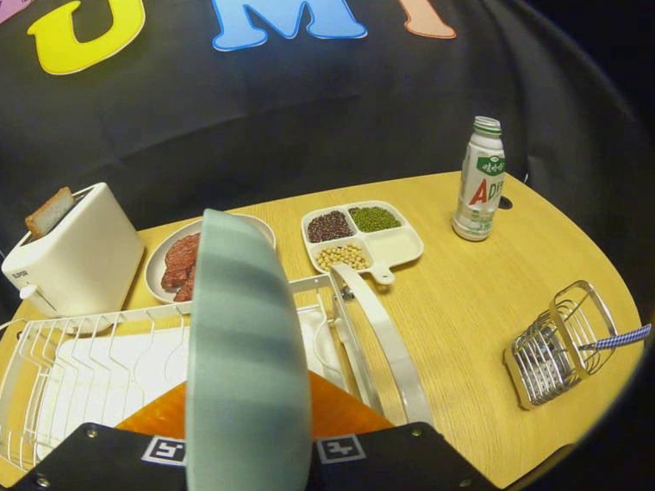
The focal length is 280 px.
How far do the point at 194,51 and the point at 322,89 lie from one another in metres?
0.29

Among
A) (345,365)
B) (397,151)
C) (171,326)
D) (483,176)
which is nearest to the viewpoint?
(345,365)

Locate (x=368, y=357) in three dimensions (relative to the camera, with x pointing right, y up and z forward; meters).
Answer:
(0.045, -0.121, 0.253)

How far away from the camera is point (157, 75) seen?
1.281ft

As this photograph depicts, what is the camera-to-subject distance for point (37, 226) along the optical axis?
0.21m

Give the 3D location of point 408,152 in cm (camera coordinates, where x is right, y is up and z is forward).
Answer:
(22.2, 27.5, 68.4)

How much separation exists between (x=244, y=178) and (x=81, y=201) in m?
0.37

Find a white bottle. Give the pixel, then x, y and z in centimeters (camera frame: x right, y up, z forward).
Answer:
(480, 185), at (20.5, 8.8, 32.3)

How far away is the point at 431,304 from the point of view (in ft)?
1.00

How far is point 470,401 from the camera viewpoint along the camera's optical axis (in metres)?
0.20

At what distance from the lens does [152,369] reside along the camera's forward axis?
0.740 feet

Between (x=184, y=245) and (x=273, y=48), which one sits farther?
(x=273, y=48)

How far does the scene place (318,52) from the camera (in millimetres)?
479

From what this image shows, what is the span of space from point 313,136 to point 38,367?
0.71m

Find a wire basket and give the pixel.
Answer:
[553,349]

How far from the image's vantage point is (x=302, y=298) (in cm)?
31.3

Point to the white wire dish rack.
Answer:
(79, 366)

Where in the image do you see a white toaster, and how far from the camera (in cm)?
[79,263], 23.3 cm

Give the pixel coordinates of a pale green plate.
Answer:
[243,375]

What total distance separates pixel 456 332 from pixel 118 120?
69.9 centimetres

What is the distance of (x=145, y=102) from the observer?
41.2 cm
